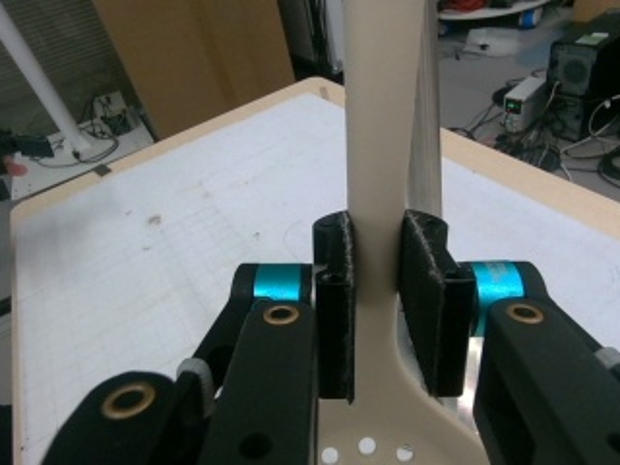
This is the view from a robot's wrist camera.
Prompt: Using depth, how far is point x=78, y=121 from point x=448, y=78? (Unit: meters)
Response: 2.03

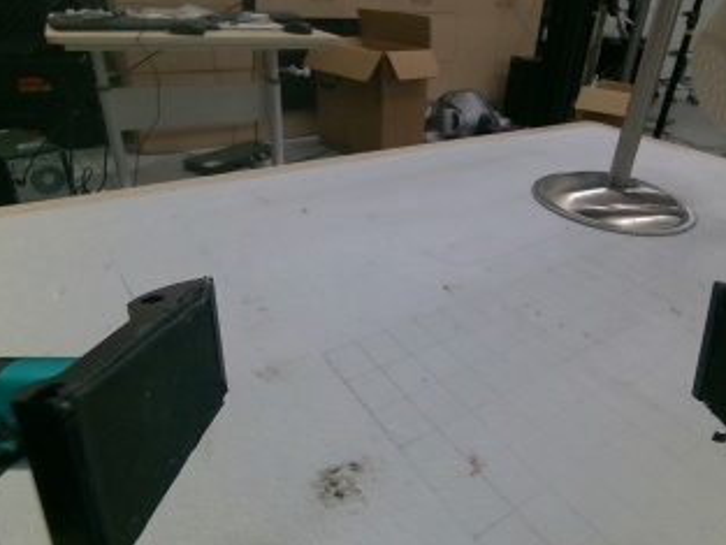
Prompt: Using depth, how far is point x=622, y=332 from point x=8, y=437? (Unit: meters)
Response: 0.29

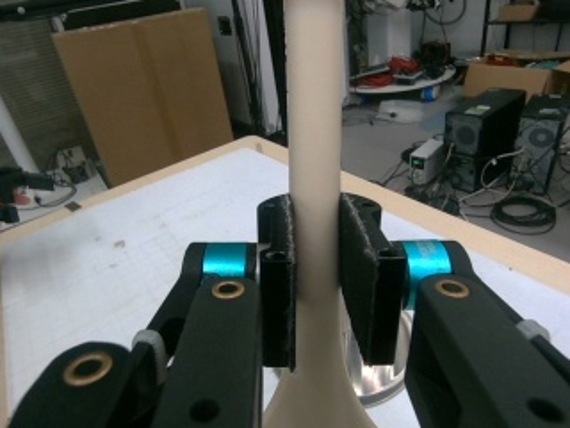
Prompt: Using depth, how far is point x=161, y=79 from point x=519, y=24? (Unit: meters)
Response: 2.38

